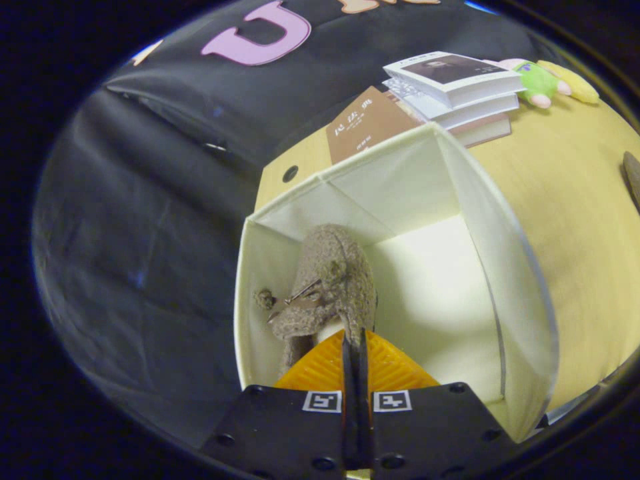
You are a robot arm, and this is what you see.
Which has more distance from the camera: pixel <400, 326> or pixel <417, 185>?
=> pixel <400, 326>
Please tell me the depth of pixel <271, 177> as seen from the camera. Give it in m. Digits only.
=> 0.623
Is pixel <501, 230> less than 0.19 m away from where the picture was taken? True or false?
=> True.
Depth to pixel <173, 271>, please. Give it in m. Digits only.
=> 0.505
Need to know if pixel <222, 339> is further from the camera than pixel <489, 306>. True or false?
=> True.
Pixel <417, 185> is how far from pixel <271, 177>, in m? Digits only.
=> 0.536
